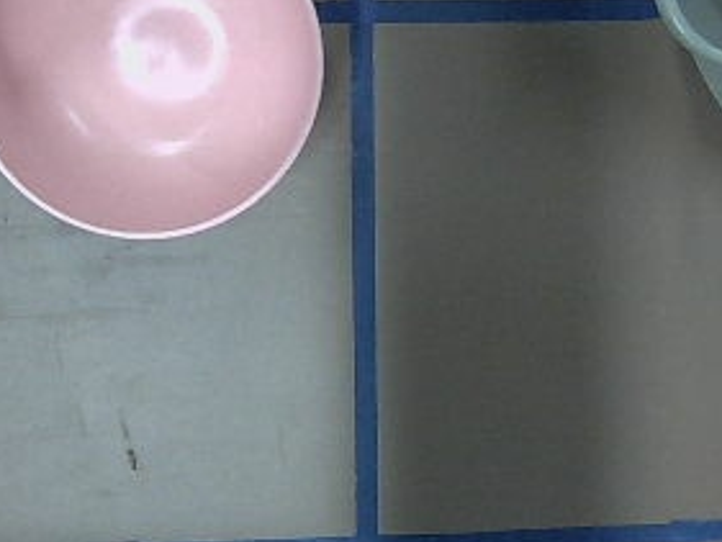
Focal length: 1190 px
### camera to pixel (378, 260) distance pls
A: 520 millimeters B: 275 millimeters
A

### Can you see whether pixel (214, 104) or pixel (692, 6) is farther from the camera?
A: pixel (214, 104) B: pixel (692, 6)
A

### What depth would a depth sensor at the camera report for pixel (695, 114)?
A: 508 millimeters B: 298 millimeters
A

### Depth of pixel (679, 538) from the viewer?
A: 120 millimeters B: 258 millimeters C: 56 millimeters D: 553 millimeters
D

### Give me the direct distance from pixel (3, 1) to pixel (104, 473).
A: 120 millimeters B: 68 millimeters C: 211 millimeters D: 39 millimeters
C

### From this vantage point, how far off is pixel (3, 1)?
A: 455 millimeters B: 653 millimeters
A

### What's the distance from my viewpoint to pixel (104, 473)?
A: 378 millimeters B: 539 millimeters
B

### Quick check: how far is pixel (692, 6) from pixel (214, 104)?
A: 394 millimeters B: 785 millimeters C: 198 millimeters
C

